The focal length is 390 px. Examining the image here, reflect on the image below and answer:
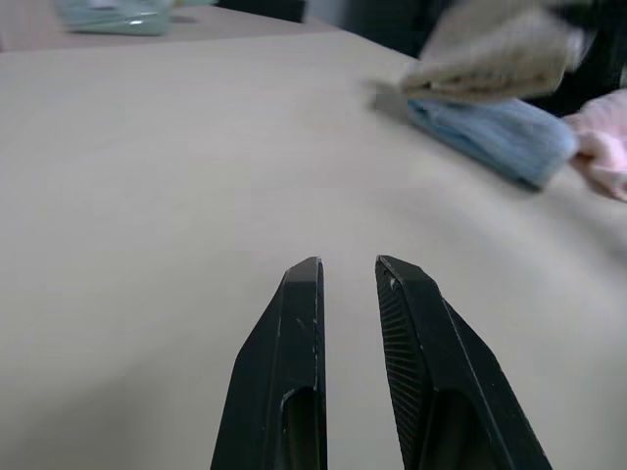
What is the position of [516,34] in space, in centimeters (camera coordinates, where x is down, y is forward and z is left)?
(-17.9, 33.7, -17.9)

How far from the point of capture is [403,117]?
1.409ft

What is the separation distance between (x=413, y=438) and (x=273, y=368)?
0.087 feet

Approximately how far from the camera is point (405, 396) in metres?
0.068

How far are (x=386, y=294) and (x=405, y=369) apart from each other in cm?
2.0

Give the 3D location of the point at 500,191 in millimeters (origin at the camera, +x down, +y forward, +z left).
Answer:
(-41, 343, -166)

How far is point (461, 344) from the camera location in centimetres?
6.5

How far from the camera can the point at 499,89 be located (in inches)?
14.36

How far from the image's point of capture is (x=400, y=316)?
73 mm

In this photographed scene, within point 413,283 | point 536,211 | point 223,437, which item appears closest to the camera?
point 223,437

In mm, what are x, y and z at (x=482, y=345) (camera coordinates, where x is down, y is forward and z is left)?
(18, 65, -29)

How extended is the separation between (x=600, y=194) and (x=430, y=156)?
0.194 meters

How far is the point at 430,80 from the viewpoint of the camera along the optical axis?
1.337ft

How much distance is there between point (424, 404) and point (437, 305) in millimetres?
18

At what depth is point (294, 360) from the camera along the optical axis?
2.41 inches

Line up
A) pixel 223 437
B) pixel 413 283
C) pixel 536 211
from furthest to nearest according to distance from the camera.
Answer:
pixel 536 211 → pixel 413 283 → pixel 223 437

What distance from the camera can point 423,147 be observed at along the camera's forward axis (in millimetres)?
379

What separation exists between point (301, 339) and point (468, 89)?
39.3cm

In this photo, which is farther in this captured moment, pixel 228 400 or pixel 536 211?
pixel 536 211

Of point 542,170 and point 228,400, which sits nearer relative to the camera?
point 228,400

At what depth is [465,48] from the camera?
0.376 metres

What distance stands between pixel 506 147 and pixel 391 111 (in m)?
0.132

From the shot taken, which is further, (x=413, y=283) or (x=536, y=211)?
(x=536, y=211)
